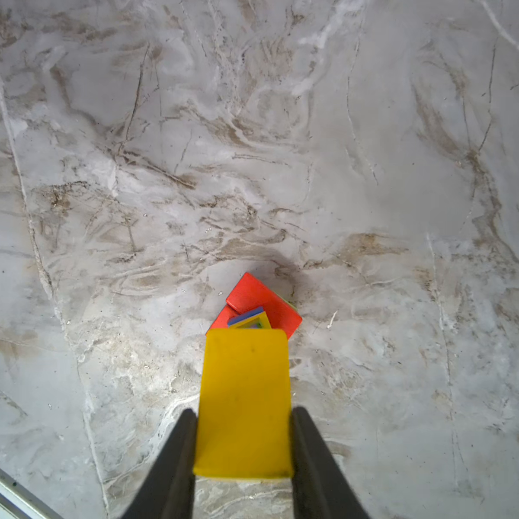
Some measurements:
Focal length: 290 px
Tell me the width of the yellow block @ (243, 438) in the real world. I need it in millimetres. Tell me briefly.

About 28 mm.

